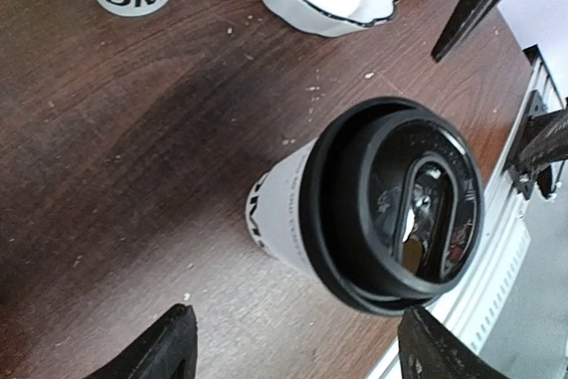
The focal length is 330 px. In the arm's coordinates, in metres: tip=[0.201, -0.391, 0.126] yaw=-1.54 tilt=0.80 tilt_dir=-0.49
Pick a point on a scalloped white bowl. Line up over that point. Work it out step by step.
Scalloped white bowl: pixel (286, 3)
Spot straight below the gripper: (213, 278)
Gap right in the picture: about 0.031 m
Gap up in the picture: about 0.185 m
Picture right, in the arm's axes = (cos(yaw), sin(yaw)) = (cos(-1.54), sin(-1.54)) = (0.031, -1.000)
Picture up, in the arm's axes = (-sin(yaw), cos(yaw)) = (1.000, 0.031)
Move = gap right * picture right + gap up * picture up = 0.031 * (0.031, -1.000) + 0.185 * (1.000, 0.031) = (0.186, -0.025) m
Goal = tip + move = (0.201, -0.391) + (0.186, -0.025) = (0.387, -0.416) m
Distance to move = sqrt(0.186^2 + (-0.025)^2) = 0.188 m
Lined up before the move (within 0.02 m)? 0.188 >= 0.02, so no
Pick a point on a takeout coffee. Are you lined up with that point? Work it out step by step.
Takeout coffee: pixel (366, 203)
Spot straight below the gripper: (213, 278)
Gap right in the picture: about 0.018 m
Gap up in the picture: about 0.038 m
Picture right, in the arm's axes = (cos(yaw), sin(yaw)) = (cos(-1.54), sin(-1.54)) = (0.031, -1.000)
Picture up, in the arm's axes = (-sin(yaw), cos(yaw)) = (1.000, 0.031)
Move = gap right * picture right + gap up * picture up = 0.018 * (0.031, -1.000) + 0.038 * (1.000, 0.031) = (0.039, -0.017) m
Goal = tip + move = (0.201, -0.391) + (0.039, -0.017) = (0.240, -0.408) m
Distance to move = sqrt(0.039^2 + (-0.017)^2) = 0.043 m
Lined up (within 0.02 m)? 0.043 >= 0.02, so no
